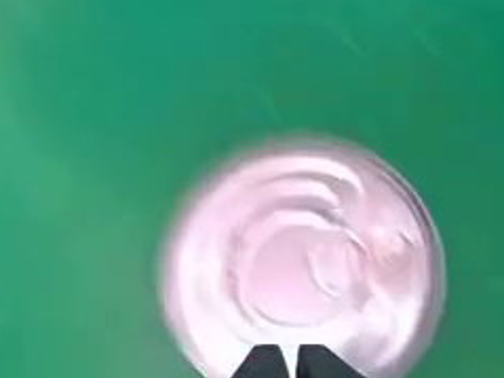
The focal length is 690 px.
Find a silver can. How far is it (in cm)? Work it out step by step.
Pixel: (304, 258)
Edges: (161, 257), (444, 264)
Span in pixels = sqrt((444 - 161)^2 + (264 - 257)^2) = 283 px
Physical span ≈ 8.7 cm
Depth = focal length * physical span / span in pixels = 690 * 8.7 / 283 = 21.2 cm
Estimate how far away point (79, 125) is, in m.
0.266
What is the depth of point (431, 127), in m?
0.247
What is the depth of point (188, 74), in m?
0.265
